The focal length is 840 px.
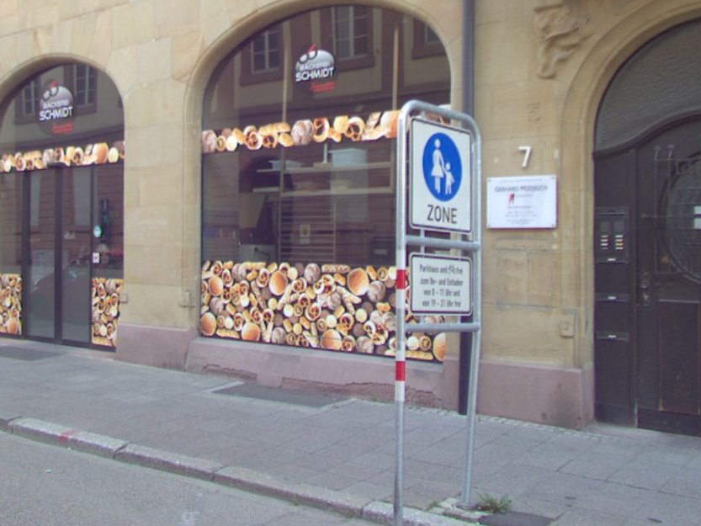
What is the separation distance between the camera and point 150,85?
9.16 meters

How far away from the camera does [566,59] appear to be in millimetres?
6722

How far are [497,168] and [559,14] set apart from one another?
956 centimetres

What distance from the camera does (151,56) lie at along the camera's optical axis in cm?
918

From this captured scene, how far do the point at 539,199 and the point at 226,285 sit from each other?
3435 millimetres

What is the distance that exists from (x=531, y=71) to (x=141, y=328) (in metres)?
4.94

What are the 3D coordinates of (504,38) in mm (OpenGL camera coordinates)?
(1196, 1749, -6945)

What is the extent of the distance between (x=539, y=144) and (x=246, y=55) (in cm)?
473

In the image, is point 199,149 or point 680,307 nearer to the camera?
point 680,307

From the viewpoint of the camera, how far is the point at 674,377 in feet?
22.2

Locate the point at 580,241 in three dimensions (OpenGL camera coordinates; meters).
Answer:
(1.71, 0.16, -6.78)

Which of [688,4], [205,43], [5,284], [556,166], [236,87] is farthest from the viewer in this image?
[5,284]

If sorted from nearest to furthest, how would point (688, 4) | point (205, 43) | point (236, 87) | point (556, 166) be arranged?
point (688, 4), point (556, 166), point (205, 43), point (236, 87)

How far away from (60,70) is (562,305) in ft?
24.3

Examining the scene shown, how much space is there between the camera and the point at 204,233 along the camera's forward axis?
9.03 meters

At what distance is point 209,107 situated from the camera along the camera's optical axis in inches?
361

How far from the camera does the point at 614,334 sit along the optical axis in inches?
272

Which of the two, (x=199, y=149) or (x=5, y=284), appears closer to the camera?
(x=199, y=149)

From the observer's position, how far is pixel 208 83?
9.04 meters

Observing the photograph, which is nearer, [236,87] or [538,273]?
[538,273]

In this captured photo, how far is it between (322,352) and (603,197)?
9.39 ft

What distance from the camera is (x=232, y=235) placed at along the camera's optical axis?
950cm

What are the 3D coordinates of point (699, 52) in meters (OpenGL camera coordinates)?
(3.85, 2.32, -10.15)
